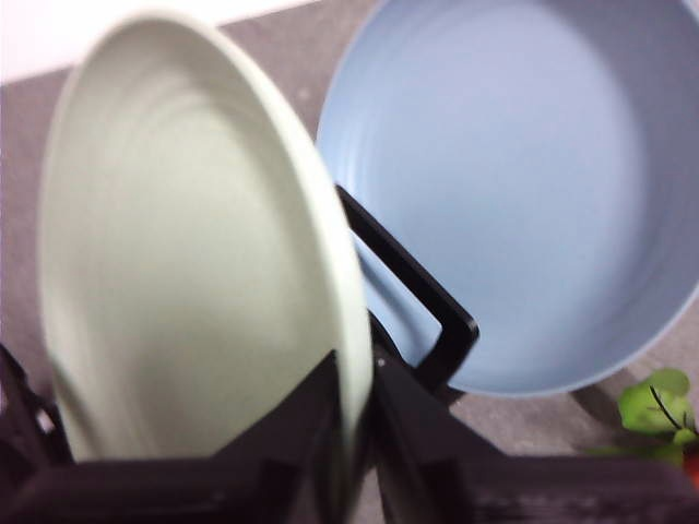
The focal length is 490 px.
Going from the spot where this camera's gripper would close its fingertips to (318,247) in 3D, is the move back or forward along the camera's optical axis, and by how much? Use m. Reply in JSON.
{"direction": "back", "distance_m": 0.022}

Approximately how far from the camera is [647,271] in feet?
0.632

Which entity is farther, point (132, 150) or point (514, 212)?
point (514, 212)

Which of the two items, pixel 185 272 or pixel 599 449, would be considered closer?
pixel 185 272

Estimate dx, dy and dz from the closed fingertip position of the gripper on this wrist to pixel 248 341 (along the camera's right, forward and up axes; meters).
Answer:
(-0.037, 0.034, 0.000)

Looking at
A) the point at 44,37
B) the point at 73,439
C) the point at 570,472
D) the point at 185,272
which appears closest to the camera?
the point at 570,472

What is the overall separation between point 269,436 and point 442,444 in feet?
0.097

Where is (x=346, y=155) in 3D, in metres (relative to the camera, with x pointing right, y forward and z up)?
(-0.006, 0.287, 0.062)

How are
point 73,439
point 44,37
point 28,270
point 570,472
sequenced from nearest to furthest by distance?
1. point 570,472
2. point 73,439
3. point 28,270
4. point 44,37

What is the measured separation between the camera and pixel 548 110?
0.220 metres

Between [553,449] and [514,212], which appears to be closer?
[514,212]

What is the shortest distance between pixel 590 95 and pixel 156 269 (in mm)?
190

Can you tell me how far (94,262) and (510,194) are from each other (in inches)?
7.53

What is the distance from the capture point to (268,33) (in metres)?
0.496

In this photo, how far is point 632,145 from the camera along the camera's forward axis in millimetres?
196

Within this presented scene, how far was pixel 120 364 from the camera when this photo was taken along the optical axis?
0.726 feet

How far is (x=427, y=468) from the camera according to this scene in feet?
0.237

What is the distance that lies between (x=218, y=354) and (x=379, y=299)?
10.9cm

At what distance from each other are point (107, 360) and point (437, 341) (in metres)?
0.150

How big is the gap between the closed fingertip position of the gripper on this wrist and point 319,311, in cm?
1.9

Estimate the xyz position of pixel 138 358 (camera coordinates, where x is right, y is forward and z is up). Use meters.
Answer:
(-0.094, 0.214, -0.041)

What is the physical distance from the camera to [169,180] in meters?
0.181

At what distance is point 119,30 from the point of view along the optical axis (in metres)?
0.158

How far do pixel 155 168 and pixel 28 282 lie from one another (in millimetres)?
176

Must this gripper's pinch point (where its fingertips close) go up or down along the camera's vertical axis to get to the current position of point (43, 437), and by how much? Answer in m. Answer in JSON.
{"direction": "down", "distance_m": 0.050}

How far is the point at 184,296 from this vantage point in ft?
0.614

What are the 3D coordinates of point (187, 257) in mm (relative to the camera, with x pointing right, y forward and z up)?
(-62, 182, 2)
